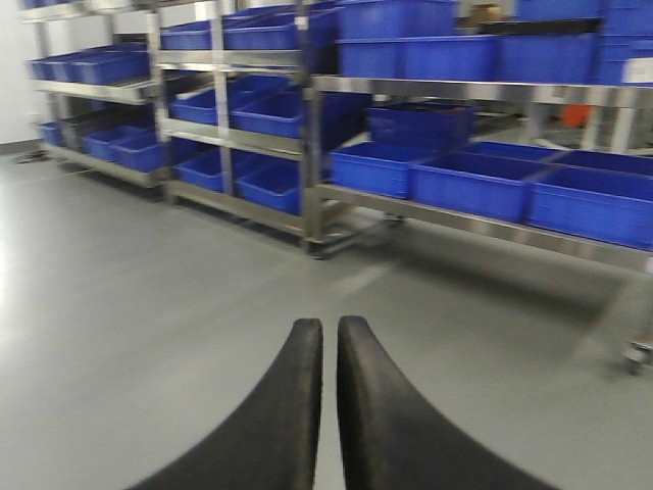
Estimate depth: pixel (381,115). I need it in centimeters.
258.5 centimeters
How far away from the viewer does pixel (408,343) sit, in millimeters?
1831 millimeters
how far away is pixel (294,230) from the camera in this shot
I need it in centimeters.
273.9 centimeters
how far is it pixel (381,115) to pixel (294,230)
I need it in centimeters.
75.8 centimeters
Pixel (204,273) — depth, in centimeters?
245.0 centimeters
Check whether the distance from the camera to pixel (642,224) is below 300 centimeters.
yep
